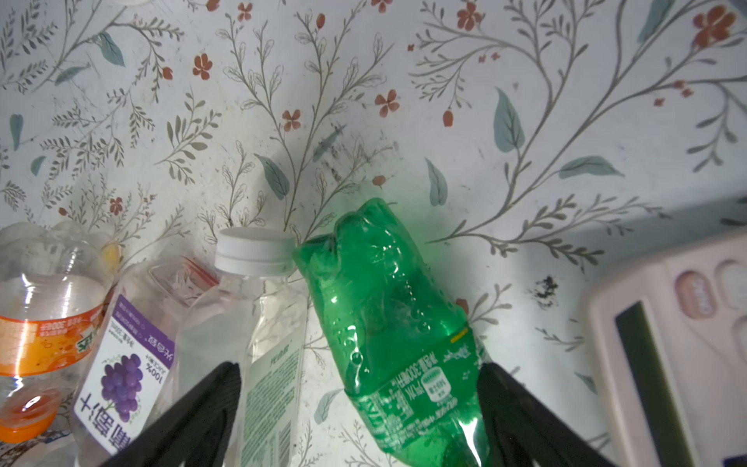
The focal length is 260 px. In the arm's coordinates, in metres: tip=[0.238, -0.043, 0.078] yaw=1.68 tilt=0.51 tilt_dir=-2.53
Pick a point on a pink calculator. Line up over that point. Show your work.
Pink calculator: pixel (666, 323)
Where the gripper would land: (386, 312)
Gap right in the picture ≈ 0.118 m
Gap up in the picture ≈ 0.013 m (measured in the arm's xy plane; from this camera angle, the point appears below the landing spot)
Picture right, in the arm's axes = (cos(yaw), sin(yaw)) = (cos(1.68), sin(1.68)) = (-0.109, 0.994)
Picture up, in the arm's axes = (-sin(yaw), cos(yaw)) = (-0.994, -0.109)
Move = gap right × picture right + gap up × picture up = 0.118 × (-0.109, 0.994) + 0.013 × (-0.994, -0.109) = (-0.026, 0.116) m
Goal = tip + move = (0.238, -0.043) + (-0.026, 0.116) = (0.212, 0.073) m
Length of the move = √((-0.026)² + 0.116²) = 0.119 m
Lined up to begin with (within 0.02 m)? 0.119 ≥ 0.02, so no
